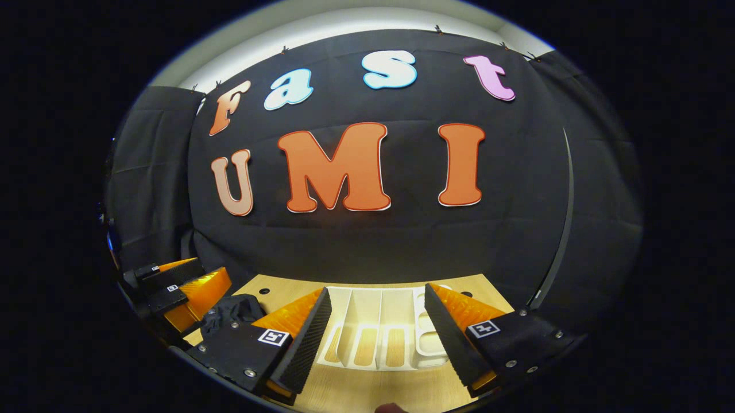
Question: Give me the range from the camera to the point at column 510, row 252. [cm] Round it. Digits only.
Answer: 64

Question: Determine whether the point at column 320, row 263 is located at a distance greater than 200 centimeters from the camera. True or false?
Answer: False.

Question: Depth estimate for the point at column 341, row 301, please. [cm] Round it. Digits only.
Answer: 47

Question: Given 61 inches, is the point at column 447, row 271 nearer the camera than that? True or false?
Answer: True.

